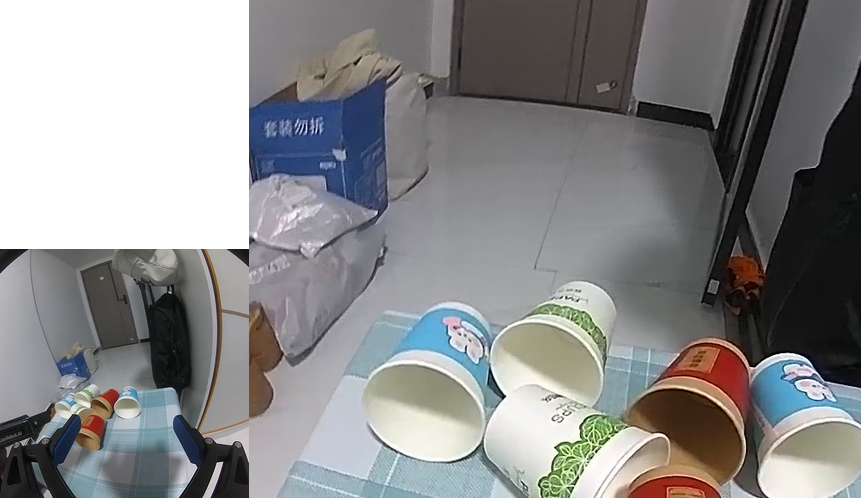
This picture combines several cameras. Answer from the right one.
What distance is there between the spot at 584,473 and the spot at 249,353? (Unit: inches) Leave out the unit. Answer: 31.8
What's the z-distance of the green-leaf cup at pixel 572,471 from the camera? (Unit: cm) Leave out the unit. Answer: 22.1
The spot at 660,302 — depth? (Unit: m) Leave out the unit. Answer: 1.157
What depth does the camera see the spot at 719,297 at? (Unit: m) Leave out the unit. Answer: 1.122
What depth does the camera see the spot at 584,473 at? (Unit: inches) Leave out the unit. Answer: 8.6
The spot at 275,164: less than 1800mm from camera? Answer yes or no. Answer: Yes
